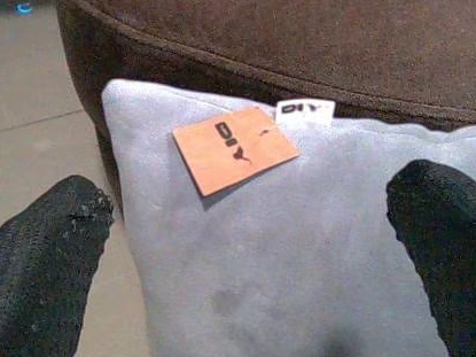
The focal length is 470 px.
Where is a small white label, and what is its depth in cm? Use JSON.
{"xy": [294, 111], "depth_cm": 24.9}
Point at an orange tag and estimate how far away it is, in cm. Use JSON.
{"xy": [227, 148], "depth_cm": 23.8}
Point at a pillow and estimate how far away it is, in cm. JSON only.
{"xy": [290, 326], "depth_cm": 21.2}
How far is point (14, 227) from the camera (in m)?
0.08
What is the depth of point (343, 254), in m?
0.20
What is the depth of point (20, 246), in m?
0.07
